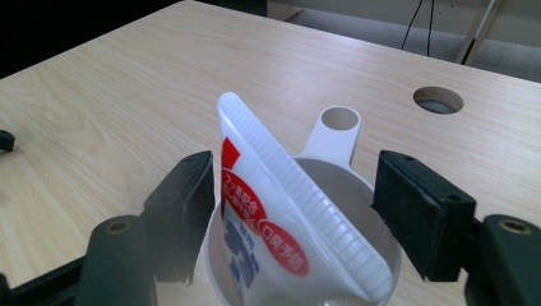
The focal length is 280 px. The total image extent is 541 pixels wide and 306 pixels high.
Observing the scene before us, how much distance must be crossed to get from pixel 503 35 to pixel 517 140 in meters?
1.122

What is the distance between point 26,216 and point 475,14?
142.6 centimetres

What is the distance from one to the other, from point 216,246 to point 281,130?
208mm

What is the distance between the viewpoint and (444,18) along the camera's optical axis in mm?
1132

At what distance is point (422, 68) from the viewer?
33.8cm

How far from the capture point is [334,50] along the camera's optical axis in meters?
0.388

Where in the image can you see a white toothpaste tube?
(281, 216)

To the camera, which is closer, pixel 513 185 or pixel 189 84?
pixel 513 185

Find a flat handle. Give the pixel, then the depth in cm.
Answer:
[340,120], 16.0 cm

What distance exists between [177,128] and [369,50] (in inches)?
10.73

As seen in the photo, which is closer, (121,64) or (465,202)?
(465,202)

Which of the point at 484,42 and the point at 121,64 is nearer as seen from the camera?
the point at 121,64

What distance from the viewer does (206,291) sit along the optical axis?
191mm

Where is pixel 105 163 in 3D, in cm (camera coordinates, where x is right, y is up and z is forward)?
(-17.0, -1.2, 28.4)

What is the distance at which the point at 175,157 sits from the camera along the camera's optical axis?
0.280m

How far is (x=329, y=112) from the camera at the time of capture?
0.160 metres

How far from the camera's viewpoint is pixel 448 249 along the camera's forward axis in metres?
0.068

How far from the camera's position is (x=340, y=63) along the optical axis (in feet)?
1.197

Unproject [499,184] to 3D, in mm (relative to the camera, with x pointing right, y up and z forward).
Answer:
(186, -26, 223)
